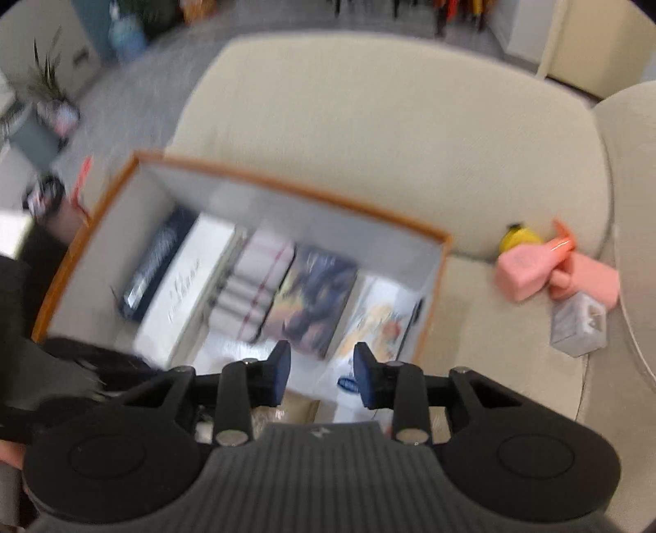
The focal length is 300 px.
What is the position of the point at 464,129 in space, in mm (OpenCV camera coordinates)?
(159, -169, 299)

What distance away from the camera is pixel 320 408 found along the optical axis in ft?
0.821

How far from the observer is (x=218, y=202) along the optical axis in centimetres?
27.2

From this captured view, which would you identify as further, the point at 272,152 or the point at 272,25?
the point at 272,25

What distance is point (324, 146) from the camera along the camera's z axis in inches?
12.28

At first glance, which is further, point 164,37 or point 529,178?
point 164,37

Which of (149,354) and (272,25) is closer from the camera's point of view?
(149,354)

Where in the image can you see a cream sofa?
(390, 135)

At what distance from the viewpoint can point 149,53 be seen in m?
1.696

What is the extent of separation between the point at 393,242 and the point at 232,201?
0.144 metres

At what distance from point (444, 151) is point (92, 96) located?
2.649 m

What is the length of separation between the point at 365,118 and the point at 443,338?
0.810 ft

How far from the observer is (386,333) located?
25.1cm

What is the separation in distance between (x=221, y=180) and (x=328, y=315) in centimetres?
14.1

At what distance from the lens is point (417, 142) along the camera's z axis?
0.997ft

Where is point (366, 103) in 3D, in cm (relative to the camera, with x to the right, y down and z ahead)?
(4.8, -20.0, 31.5)

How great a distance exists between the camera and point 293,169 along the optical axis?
0.313 meters

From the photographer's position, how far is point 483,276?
29.0cm
